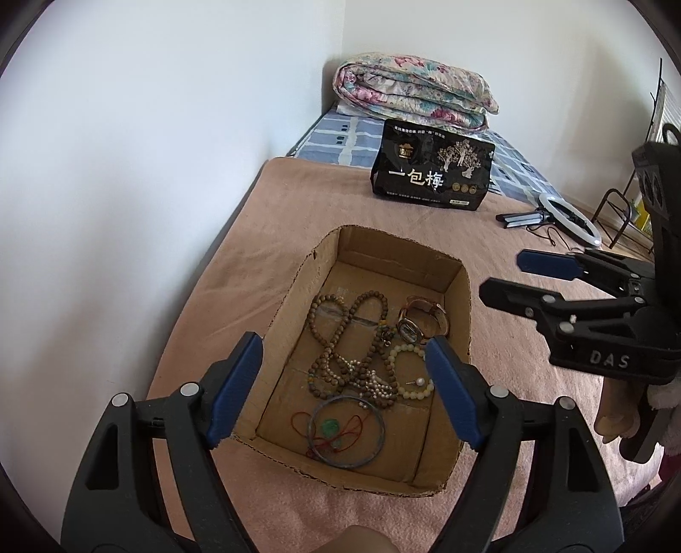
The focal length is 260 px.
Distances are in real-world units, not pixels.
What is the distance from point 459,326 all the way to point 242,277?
0.876 feet

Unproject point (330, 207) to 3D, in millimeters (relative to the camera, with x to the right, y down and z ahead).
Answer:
(-19, -107, 450)

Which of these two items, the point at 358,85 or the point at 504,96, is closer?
the point at 358,85

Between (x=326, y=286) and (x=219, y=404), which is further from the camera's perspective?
(x=326, y=286)

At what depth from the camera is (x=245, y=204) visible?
434 millimetres

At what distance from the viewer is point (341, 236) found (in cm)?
32.6

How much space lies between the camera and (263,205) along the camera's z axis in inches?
17.25

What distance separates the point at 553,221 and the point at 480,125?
0.68 metres

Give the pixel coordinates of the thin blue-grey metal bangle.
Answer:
(346, 432)

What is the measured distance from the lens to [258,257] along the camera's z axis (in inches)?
13.88

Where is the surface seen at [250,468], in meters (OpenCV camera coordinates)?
(-0.083, 0.183, 0.177)

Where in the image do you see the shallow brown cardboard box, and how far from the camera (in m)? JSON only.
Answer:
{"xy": [462, 297], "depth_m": 0.269}

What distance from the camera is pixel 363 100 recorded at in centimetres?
92.7

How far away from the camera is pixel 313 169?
53.6cm

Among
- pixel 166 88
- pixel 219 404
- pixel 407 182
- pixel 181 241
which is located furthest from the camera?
pixel 407 182

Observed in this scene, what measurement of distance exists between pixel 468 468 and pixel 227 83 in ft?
1.91

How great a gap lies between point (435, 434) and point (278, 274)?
0.26 meters

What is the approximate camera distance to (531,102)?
1103mm

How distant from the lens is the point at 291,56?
502mm
